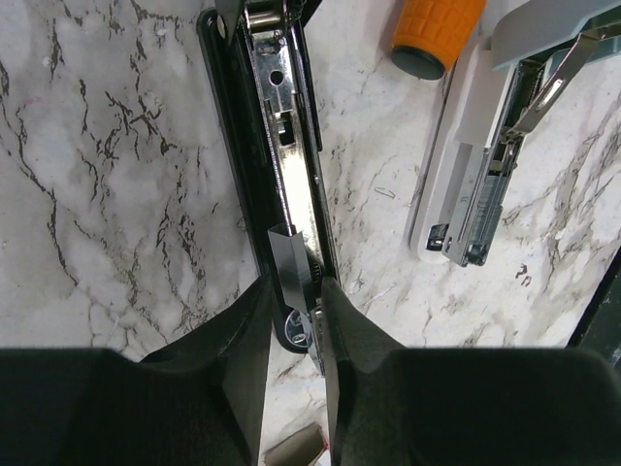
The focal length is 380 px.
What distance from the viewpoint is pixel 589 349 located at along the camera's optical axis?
12.82 inches

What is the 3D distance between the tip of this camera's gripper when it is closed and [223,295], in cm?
4.0

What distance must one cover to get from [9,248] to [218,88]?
0.091 m

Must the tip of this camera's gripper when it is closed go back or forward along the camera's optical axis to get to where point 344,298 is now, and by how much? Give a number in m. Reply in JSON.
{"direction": "back", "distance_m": 0.030}

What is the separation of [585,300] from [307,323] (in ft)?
0.820

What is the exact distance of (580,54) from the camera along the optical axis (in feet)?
0.424

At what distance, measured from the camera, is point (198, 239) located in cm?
15.5

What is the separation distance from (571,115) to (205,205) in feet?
0.646

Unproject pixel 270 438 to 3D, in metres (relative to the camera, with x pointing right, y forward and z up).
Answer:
(-0.025, 0.218, -0.116)

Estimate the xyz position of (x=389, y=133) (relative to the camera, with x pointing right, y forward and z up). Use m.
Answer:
(0.033, 0.167, 0.046)

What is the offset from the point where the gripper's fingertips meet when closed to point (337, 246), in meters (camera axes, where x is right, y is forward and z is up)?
(0.018, 0.032, 0.015)

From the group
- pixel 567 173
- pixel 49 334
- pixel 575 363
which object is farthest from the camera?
pixel 567 173

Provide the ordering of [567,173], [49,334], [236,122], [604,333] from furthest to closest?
1. [604,333]
2. [567,173]
3. [49,334]
4. [236,122]

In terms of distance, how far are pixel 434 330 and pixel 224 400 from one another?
19.2 cm

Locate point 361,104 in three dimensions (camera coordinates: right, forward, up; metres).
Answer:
(0.020, 0.157, 0.055)

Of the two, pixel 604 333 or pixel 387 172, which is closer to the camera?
pixel 387 172

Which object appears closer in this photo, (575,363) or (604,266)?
(575,363)

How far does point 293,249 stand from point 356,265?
6.2 centimetres

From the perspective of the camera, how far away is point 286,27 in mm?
110

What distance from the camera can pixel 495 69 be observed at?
147 mm

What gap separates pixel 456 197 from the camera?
0.172 m

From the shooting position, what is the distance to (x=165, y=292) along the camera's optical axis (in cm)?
15.8

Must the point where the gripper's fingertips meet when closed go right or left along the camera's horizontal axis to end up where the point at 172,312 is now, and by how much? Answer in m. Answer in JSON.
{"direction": "left", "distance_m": 0.054}

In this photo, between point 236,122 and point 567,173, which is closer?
point 236,122

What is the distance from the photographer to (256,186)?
0.447 ft

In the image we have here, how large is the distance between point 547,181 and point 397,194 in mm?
102

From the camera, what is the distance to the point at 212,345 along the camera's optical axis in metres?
0.082
